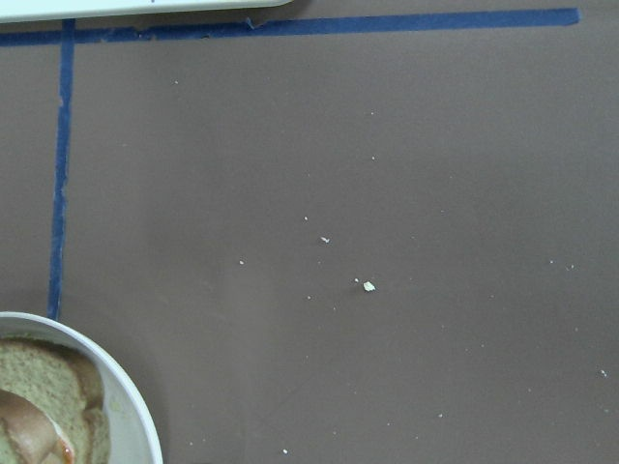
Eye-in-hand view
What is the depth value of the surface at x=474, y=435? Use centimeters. 25.9 cm
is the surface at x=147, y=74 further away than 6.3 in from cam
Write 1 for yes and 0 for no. 1
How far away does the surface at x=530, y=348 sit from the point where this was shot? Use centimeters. 25.7 cm
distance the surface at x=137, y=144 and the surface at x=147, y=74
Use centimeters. 4.6 cm
